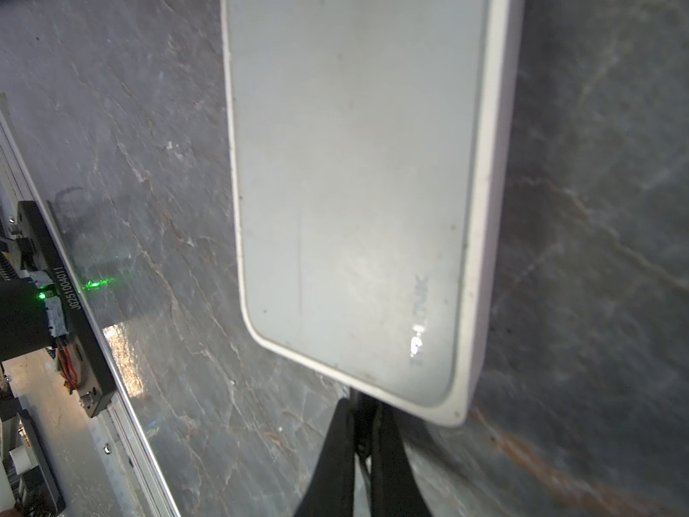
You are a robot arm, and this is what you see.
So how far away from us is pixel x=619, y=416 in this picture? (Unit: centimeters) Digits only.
6.1

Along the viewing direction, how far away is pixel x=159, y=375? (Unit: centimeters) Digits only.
20.1

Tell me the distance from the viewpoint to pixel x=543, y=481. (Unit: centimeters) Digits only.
7.3

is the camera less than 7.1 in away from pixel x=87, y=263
no

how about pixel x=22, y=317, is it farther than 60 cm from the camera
no

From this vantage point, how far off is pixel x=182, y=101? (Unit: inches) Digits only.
5.1

